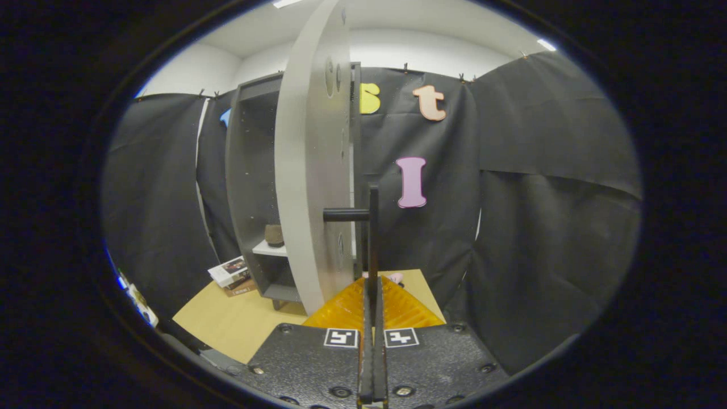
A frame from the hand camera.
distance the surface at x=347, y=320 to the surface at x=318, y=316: 1.7 cm
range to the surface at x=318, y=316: 7.8 cm
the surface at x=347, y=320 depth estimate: 7.5 cm
